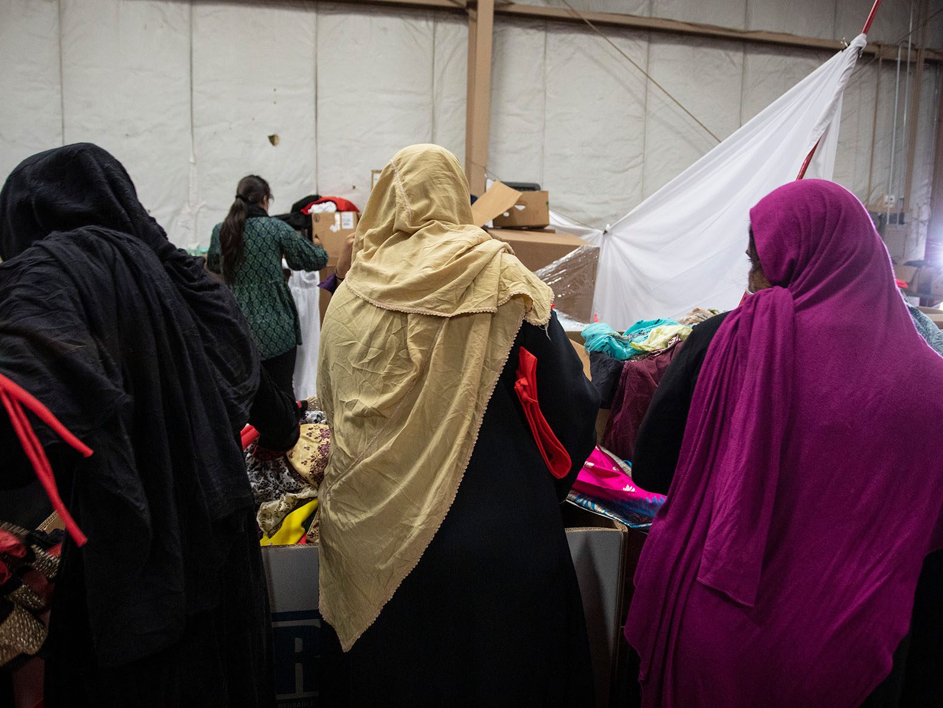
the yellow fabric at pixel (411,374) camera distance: 1.5m
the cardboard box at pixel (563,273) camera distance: 3.2m
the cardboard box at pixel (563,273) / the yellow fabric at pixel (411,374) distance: 1.8m
